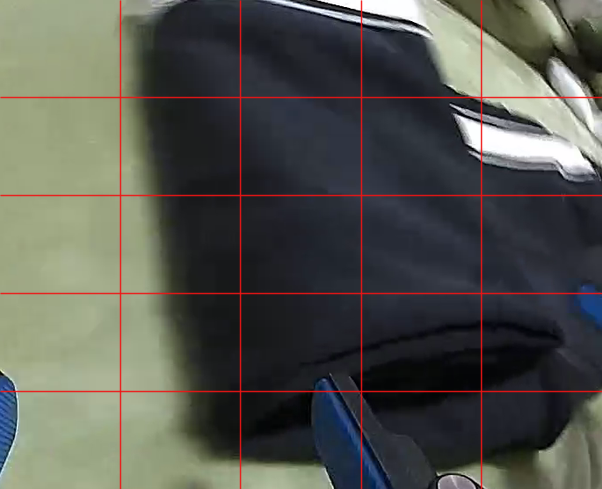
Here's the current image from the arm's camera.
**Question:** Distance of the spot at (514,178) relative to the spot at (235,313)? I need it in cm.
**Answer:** approximately 31.9 centimetres

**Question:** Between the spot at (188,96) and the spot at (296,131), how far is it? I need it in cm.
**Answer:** approximately 5.1 centimetres

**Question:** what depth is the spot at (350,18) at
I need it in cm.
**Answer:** approximately 28.0 centimetres

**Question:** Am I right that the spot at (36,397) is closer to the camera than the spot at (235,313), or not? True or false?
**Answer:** true

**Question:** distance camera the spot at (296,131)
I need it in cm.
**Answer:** approximately 22.7 centimetres

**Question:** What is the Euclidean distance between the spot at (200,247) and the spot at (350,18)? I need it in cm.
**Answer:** approximately 16.3 centimetres

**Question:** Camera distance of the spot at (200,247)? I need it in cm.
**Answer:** approximately 20.0 centimetres

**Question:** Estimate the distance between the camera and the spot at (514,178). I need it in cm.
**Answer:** approximately 41.9 centimetres

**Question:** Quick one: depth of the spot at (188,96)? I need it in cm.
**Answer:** approximately 23.1 centimetres

